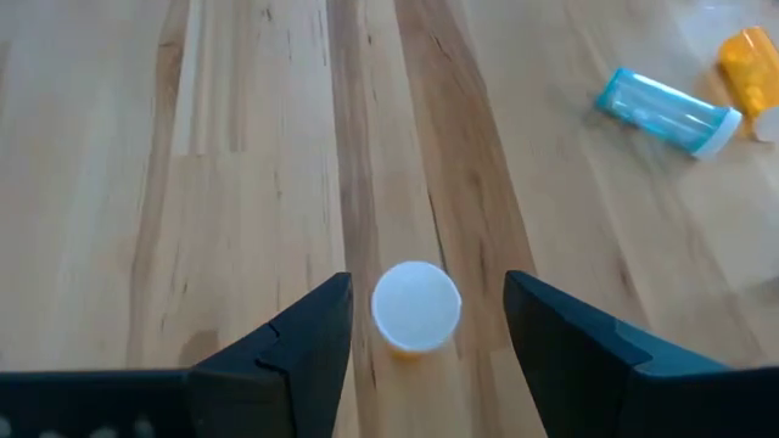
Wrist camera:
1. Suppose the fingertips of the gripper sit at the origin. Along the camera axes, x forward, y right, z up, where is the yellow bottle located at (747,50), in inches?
(4.4, 7.4, 4.5)
